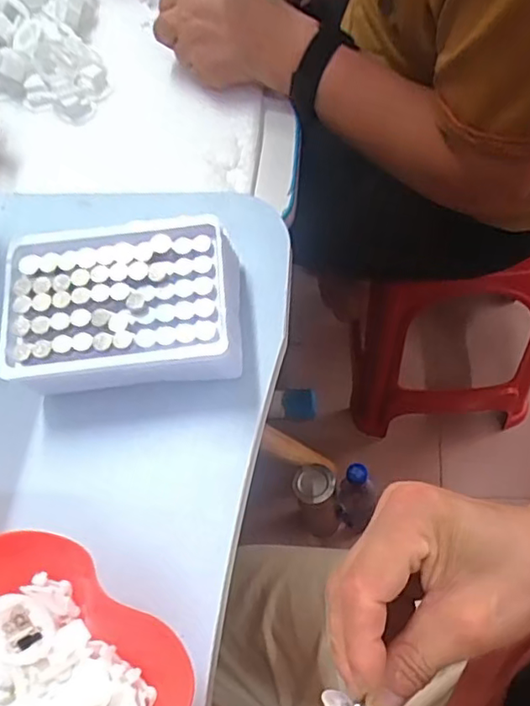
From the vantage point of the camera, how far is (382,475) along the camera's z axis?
3.558 feet

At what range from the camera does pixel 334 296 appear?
3.121 ft

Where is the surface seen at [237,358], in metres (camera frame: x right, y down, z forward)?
(-0.015, 0.006, 0.377)

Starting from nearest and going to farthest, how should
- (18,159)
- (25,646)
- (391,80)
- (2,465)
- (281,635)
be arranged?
(25,646) → (2,465) → (281,635) → (391,80) → (18,159)

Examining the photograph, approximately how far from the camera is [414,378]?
121.4cm

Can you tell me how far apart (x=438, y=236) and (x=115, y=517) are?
1.588 ft

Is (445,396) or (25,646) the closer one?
(25,646)

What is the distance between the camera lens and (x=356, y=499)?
3.119 feet

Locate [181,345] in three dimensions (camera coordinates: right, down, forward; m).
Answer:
(-0.046, -0.001, 0.358)

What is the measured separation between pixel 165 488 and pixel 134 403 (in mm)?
58

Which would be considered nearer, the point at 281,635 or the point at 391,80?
the point at 281,635

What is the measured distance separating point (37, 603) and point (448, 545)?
195 mm

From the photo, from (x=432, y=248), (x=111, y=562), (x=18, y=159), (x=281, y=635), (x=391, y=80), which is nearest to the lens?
(x=111, y=562)

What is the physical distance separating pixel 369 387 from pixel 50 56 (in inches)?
24.14

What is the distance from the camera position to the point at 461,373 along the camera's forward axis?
121.2 centimetres

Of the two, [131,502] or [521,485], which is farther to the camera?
[521,485]

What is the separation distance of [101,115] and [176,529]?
40.6 cm

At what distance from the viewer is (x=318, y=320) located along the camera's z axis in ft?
3.818

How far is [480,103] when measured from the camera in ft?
1.492

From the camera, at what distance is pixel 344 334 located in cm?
117.7

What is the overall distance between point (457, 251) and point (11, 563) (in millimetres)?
570

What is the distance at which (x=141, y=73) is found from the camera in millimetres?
612

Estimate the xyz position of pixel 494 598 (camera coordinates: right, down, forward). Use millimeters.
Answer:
(91, 98, 213)
